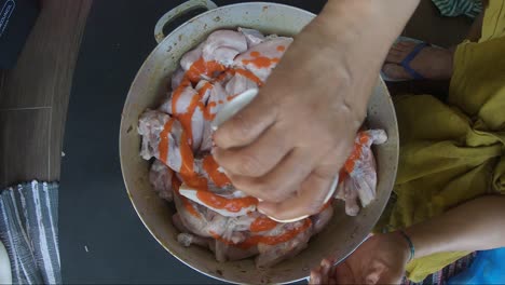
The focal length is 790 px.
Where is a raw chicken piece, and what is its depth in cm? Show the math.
Pixel: (360, 172)
Edge pixels: (350, 215), (371, 130)
Apparent size = √((371 − 350)² + (215 − 130)²) = 88 px
Actual size ≈ 11.0 cm
Distance from the camera = focal length × actual size / apparent size = 790 × 11.0 / 88 = 98.8 cm
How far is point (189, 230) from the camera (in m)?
0.99
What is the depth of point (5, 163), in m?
1.15
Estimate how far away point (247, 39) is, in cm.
101.3
